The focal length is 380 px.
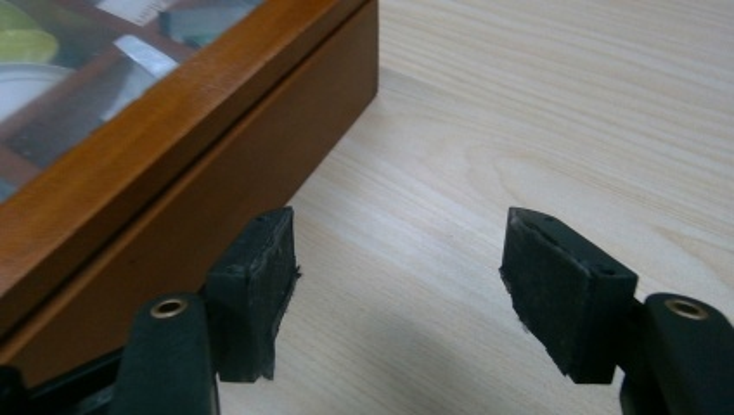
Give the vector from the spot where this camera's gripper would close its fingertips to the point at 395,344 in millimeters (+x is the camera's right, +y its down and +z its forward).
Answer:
(1, 41, 18)

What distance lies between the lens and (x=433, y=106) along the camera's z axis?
191 millimetres

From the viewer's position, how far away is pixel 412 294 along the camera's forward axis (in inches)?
5.52

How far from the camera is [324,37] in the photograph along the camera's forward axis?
13.5cm

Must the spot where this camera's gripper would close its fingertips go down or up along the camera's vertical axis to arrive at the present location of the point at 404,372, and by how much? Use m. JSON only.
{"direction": "down", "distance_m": 0.049}

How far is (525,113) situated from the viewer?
186 mm

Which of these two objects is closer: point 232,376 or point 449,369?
point 232,376

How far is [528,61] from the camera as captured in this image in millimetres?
207

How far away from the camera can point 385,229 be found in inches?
6.10

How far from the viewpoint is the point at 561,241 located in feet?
0.247

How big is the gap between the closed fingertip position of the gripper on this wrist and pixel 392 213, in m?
0.047

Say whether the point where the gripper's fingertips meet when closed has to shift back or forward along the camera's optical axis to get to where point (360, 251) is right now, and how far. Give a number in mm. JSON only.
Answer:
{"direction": "forward", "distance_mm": 38}

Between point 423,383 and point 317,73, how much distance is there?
0.114 m

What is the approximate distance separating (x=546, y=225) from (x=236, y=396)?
0.109 m

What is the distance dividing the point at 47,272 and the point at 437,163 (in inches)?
5.53

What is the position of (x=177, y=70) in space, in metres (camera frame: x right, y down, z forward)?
(-0.057, -0.042, 0.113)

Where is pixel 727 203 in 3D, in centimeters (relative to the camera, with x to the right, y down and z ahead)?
(15.0, -0.2, 15.6)

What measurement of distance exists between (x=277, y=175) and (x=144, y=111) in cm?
5.2

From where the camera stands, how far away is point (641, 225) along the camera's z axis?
0.152m

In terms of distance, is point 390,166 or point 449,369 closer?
point 449,369

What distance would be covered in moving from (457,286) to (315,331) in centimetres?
5.5

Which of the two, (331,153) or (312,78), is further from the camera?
(331,153)

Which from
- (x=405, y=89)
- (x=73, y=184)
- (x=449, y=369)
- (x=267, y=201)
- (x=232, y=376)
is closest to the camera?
(x=232, y=376)

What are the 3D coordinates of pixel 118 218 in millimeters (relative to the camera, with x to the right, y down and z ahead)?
(-62, 3, 93)

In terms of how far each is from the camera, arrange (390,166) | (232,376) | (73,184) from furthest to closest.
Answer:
(390,166)
(73,184)
(232,376)

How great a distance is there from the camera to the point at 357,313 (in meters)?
0.137
